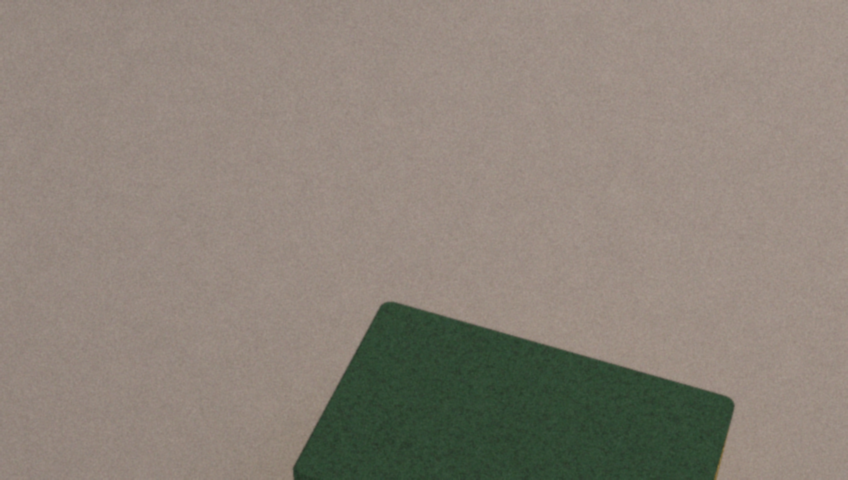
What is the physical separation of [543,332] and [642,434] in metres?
0.078

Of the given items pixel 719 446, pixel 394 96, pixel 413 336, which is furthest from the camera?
pixel 394 96

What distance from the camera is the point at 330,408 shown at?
0.363 meters

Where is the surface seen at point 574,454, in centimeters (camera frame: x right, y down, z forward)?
(3.6, 5.1, 35.4)

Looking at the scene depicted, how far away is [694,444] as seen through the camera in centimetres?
35.7

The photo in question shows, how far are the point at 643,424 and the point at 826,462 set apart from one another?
0.069 metres

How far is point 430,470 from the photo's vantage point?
350 mm

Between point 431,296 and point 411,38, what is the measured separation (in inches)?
4.96

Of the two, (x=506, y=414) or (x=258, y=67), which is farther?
(x=258, y=67)

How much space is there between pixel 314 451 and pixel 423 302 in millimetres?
95

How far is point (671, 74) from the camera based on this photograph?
1.700 feet

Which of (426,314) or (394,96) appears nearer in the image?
(426,314)

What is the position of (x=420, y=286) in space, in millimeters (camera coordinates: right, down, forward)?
(-1, 14, 445)

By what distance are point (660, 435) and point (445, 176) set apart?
0.147 metres

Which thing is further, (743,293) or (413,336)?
(743,293)

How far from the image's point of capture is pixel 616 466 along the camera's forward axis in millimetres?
352

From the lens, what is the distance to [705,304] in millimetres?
441

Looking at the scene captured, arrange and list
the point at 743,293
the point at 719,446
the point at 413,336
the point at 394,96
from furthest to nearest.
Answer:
the point at 394,96
the point at 743,293
the point at 413,336
the point at 719,446

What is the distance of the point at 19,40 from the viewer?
1.731 feet

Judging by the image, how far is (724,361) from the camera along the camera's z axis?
0.425 meters

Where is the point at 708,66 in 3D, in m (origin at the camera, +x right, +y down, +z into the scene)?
(0.099, -0.061, 0.522)

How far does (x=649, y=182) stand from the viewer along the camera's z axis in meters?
0.479

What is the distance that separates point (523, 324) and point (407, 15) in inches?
6.07
